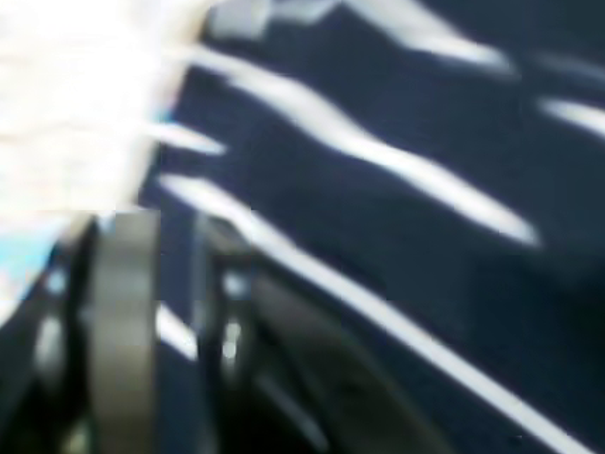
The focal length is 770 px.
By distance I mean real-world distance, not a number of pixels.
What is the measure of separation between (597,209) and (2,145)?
0.536 feet

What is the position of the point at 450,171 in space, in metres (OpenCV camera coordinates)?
(0.035, -0.013, 0.203)

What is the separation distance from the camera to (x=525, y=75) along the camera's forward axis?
0.217 metres

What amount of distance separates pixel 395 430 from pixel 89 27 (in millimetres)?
195

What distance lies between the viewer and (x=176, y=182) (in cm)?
22.0

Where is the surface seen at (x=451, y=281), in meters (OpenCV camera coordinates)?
(0.034, 0.014, 0.194)

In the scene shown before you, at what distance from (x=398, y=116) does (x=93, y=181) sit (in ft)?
0.283

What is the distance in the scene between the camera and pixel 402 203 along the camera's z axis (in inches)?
7.91

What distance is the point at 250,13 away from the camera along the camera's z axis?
0.763 feet

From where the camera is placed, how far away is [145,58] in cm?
23.2

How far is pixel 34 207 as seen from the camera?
0.221 m

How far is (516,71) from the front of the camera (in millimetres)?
218

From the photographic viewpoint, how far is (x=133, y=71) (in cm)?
23.1

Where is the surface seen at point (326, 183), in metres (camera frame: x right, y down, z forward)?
(0.005, -0.010, 0.205)

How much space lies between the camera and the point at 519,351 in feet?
0.616

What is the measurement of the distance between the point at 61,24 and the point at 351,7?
0.087 meters

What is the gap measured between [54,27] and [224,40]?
5.5 cm

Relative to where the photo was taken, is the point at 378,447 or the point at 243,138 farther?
the point at 243,138

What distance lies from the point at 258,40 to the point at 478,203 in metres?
0.079
